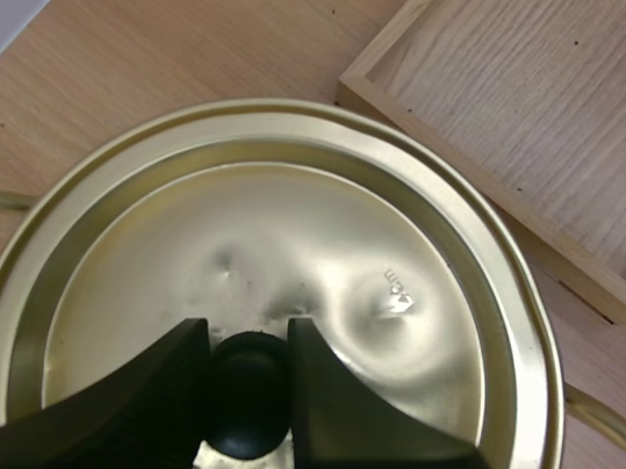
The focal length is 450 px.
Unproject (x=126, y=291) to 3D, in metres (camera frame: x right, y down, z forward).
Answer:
(-0.059, 0.018, 0.140)

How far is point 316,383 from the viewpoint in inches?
3.40

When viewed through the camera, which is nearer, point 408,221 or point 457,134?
point 408,221

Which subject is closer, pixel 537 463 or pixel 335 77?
pixel 537 463

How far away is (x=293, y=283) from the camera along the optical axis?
13.9 cm

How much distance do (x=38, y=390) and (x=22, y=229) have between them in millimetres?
50

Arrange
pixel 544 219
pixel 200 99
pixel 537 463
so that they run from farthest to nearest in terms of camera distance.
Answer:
pixel 200 99, pixel 544 219, pixel 537 463

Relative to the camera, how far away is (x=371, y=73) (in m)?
0.197

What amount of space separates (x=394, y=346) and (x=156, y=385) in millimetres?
73

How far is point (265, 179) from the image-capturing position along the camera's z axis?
14.2 centimetres

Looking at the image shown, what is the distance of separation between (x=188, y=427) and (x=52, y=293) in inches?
2.60

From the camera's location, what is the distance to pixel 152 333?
139 mm

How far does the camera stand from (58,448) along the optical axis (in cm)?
6.1

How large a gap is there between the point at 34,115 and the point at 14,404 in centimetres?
14.9

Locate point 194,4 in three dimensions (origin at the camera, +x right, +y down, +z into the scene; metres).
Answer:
(-0.059, -0.116, 0.222)

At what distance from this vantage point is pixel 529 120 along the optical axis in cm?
20.5

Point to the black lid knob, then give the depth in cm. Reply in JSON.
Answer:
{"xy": [246, 399], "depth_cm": 11.5}

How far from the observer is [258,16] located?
221mm
